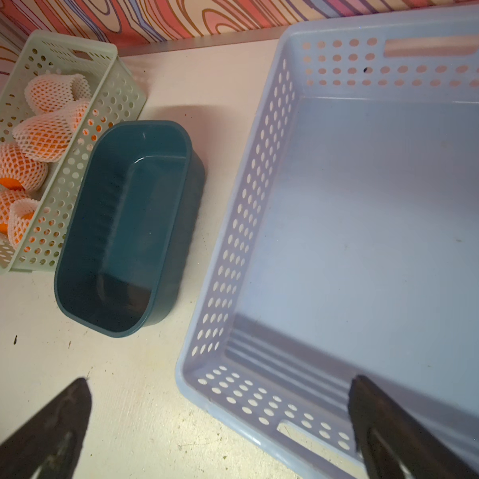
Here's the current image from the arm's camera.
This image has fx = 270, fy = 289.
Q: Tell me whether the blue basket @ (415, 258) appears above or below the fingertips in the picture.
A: above
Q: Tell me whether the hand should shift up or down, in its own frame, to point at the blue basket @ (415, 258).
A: down
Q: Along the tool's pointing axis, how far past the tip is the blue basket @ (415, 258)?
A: about 6.2 inches
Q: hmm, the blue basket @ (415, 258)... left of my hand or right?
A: right
